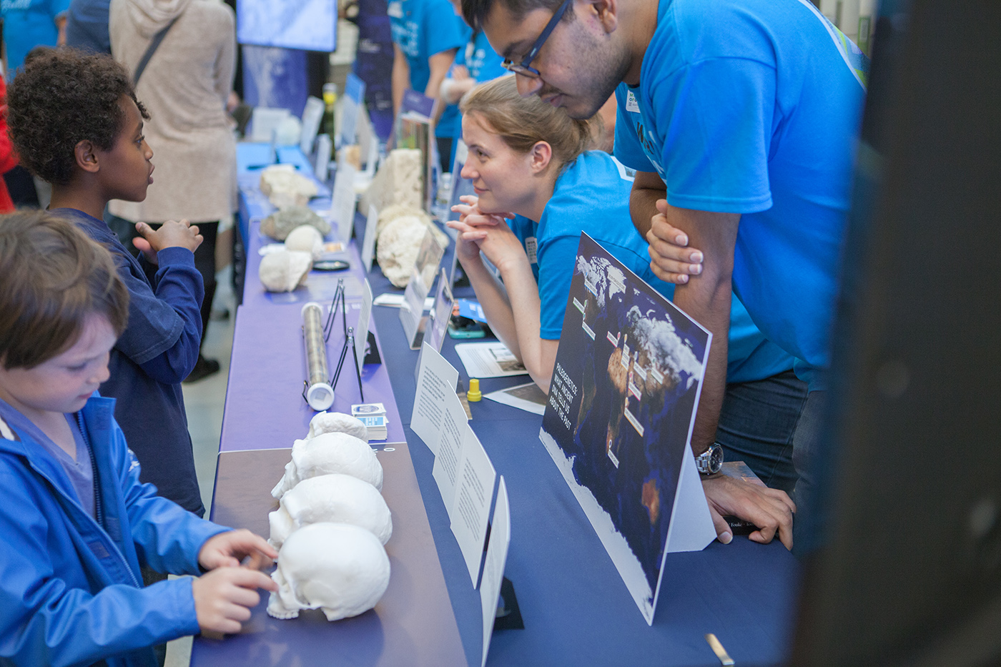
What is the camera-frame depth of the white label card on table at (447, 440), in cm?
122.8
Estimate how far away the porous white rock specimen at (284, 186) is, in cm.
356.6
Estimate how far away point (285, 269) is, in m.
2.340
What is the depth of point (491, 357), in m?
1.893
